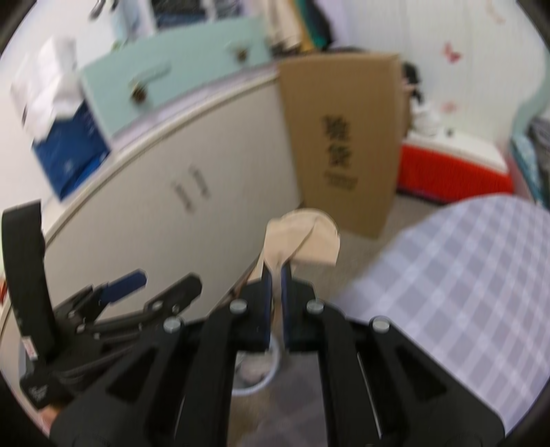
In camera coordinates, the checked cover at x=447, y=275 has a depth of 13.6 cm.
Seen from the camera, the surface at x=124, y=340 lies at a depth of 7.0 cm.
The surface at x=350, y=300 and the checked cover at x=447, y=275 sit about 9.4 cm from each other.
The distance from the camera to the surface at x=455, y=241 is 15.5 cm.
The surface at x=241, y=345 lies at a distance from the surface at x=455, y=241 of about 21.3 cm.
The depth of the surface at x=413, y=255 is 16.1 cm.
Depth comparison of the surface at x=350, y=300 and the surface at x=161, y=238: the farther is the surface at x=161, y=238.
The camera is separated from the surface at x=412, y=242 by 17.1 cm.
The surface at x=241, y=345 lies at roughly 6.5 cm from the camera.
